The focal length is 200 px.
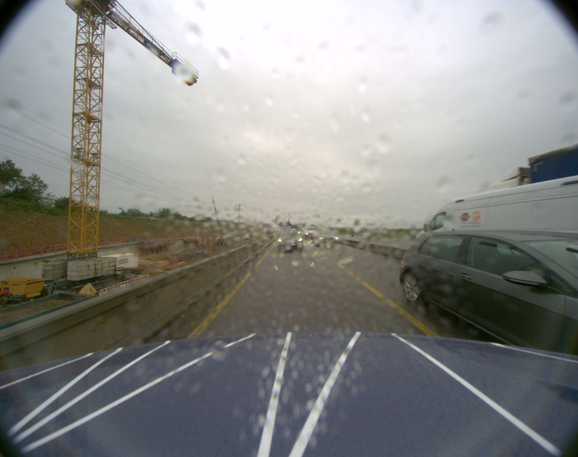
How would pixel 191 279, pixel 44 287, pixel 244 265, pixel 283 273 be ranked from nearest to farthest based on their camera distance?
pixel 191 279 < pixel 283 273 < pixel 244 265 < pixel 44 287

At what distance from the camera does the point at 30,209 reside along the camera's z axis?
36.1 meters

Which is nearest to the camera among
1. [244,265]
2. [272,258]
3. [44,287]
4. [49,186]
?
[244,265]

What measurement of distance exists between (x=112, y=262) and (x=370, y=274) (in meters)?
29.1

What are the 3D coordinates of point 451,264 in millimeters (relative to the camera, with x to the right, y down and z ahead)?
(2437, 501, 3063)

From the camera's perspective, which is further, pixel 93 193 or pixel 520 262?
pixel 93 193

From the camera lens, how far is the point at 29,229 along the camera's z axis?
32364mm

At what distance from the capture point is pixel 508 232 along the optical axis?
5.50 metres

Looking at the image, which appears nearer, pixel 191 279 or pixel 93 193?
pixel 191 279

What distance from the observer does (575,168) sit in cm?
684

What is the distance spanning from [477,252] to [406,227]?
45488mm

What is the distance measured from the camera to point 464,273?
125 inches

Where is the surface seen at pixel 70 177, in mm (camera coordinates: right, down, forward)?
(-23563, -5730, 21770)

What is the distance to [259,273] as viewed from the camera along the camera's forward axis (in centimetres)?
776

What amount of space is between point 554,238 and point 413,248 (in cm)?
351

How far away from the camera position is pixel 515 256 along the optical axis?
261 cm

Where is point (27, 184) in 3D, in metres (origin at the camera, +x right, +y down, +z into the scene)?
(-54.90, -9.65, 42.38)

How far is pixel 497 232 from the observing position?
5.79 m

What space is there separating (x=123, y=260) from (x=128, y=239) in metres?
12.8

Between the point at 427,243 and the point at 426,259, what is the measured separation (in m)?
0.42

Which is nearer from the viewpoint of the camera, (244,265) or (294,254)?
(244,265)

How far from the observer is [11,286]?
691 inches

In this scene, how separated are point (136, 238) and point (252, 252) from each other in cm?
4493
